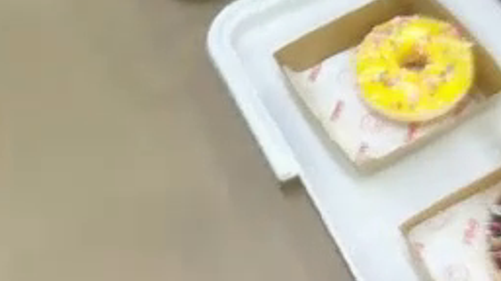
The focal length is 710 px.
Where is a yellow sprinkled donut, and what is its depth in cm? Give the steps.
Pixel: (416, 61)
Opposite edges: (355, 69), (472, 69)
Span in the image = 472 − 355 = 117 px
Physical span ≈ 9.1 cm
Distance from the camera = focal length × physical span ÷ span in the image = 710 × 9.1 ÷ 117 = 55.2 cm
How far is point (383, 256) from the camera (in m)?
0.476
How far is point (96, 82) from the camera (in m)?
0.637
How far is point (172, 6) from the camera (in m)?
0.665
